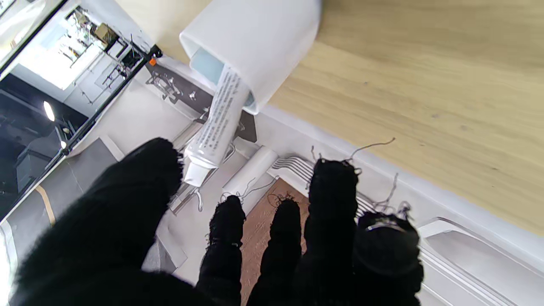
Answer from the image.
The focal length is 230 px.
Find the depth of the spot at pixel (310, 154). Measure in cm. 49 cm.
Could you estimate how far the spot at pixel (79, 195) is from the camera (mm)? 806 mm.
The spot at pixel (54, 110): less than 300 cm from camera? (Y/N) N.
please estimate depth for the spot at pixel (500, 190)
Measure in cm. 27 cm.
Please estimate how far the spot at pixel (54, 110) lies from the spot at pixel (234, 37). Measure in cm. 550 cm.
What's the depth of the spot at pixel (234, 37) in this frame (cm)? 20 cm.
